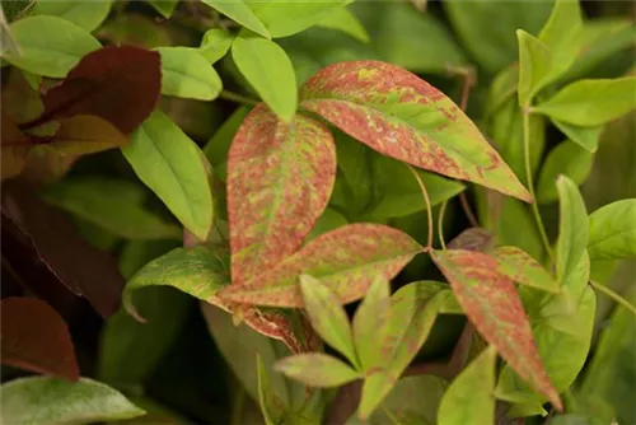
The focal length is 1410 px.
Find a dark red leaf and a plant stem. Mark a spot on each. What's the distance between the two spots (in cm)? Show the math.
Dark red leaf: at (108, 88), depth: about 30.0 cm
Plant stem: at (531, 182), depth: about 33.8 cm
Gap across the image: about 9.7 cm
Depth gap = 33.8 - 30.0 = 3.8 cm
Straight-line distance = sqrt(gap across the image^2 + depth gap^2) = sqrt(9.7^2 + 3.8^2) = 10.4 cm
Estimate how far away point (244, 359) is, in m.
0.355
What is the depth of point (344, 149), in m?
0.335
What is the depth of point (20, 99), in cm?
34.7
